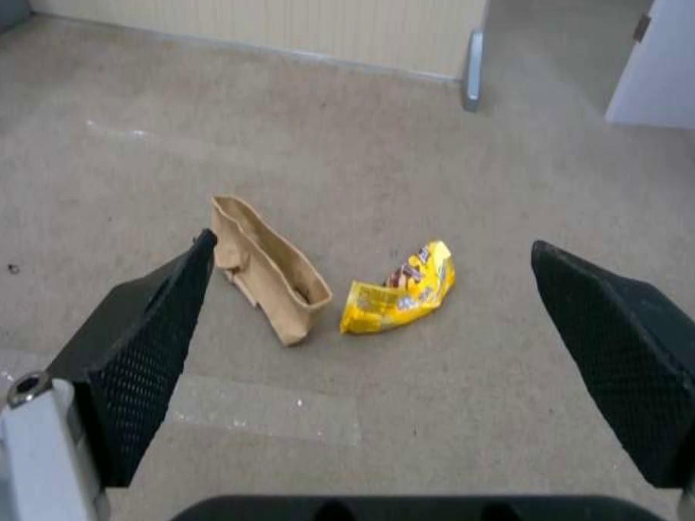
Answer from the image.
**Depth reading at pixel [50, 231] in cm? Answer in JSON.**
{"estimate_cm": 56.2}

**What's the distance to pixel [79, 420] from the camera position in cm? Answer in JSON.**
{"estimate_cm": 7.0}

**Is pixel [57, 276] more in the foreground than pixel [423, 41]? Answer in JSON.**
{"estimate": true}

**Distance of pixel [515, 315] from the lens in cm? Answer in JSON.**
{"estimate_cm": 55.3}

